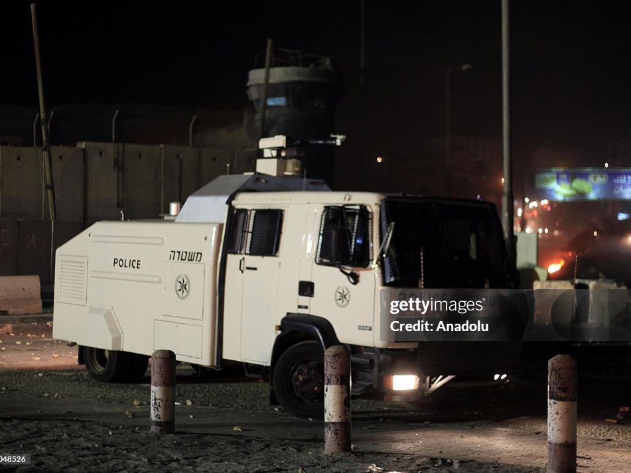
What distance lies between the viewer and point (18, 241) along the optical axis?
2994cm

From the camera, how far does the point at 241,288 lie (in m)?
10.9

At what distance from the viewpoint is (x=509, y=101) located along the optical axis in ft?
58.7

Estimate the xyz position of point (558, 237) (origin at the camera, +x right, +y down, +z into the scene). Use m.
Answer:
(17.54, 0.05, 68.53)

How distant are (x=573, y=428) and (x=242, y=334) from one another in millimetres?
4709

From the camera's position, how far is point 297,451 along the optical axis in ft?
26.1

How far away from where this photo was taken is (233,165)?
39963mm

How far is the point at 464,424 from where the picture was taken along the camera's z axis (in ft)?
32.5

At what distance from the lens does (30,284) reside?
22.3m

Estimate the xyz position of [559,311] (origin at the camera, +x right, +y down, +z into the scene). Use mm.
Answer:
(5048, 1550, 19618)

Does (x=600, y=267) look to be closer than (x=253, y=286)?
No

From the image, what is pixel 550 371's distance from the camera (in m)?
7.17

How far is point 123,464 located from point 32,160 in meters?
29.2

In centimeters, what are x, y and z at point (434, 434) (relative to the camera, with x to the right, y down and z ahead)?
(117, 194, 932)

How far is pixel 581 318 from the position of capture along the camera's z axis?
19.5m

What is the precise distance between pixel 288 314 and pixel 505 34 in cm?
961

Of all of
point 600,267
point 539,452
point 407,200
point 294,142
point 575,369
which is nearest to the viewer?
point 575,369

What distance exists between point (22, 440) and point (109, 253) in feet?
15.6

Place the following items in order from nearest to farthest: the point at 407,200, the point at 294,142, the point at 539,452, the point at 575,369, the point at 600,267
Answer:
the point at 575,369, the point at 539,452, the point at 407,200, the point at 294,142, the point at 600,267

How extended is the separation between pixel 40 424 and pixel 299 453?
2675mm

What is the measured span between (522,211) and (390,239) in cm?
1282

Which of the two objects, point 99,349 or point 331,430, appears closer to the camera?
point 331,430

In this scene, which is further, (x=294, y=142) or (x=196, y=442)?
(x=294, y=142)
